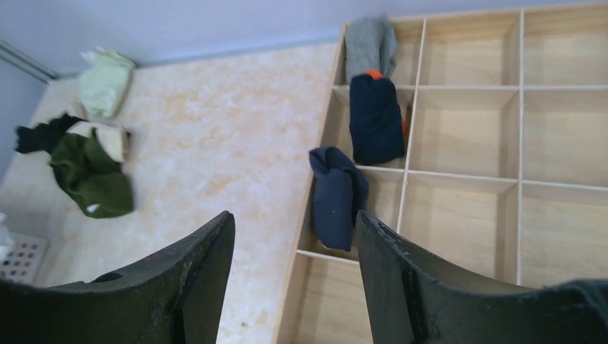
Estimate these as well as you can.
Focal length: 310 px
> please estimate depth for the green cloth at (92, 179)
0.511 metres.
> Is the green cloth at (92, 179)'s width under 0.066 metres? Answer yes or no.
No.
